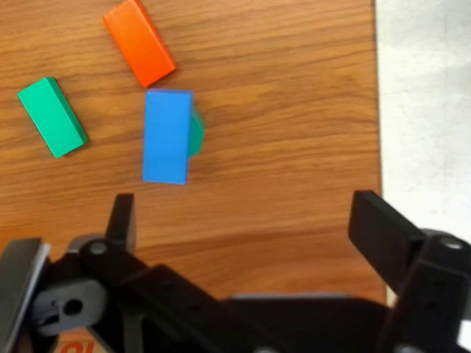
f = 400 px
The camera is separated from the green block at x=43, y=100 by 31 centimeters.
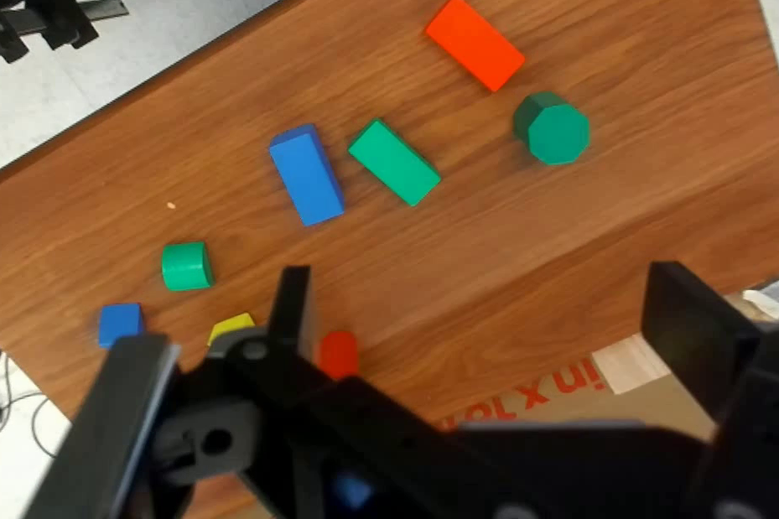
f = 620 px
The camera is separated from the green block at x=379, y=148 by 40 centimeters.
